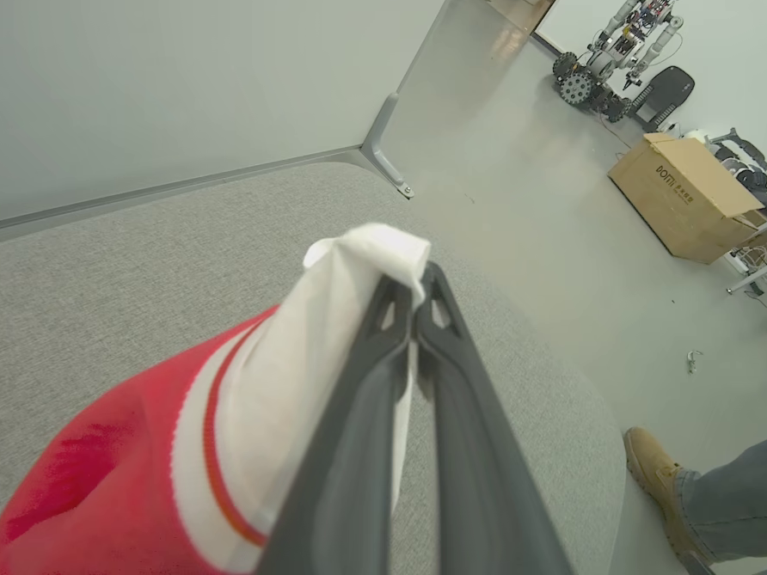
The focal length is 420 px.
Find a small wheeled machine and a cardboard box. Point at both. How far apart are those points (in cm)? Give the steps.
Small wheeled machine: at (619, 49), depth: about 288.8 cm
Cardboard box: at (692, 202), depth: about 187.3 cm
Difference across the image: about 120.7 cm
Depth difference = 288.8 - 187.3 = 101.5 cm
Straight-line distance = sqrt(difference across the image^2 + depth difference^2) = sqrt(120.7^2 + 101.5^2) = 157.7 cm
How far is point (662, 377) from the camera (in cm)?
125.1
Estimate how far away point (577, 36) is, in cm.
355.8
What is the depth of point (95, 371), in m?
0.24
